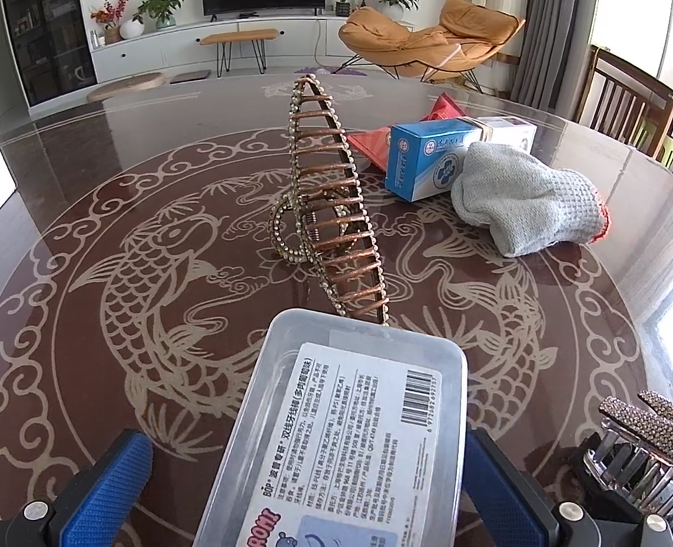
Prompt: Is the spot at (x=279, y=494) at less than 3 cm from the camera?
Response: no

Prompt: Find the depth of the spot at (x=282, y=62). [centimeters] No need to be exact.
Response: I'd say 227 cm.

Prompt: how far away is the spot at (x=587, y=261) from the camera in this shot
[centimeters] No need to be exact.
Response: 19 cm.

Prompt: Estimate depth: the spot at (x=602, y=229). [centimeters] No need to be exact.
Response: I'd say 18 cm.

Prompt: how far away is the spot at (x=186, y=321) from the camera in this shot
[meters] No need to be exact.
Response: 0.14 m or so.

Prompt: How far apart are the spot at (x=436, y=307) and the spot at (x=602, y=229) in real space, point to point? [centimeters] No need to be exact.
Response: Around 13 cm.

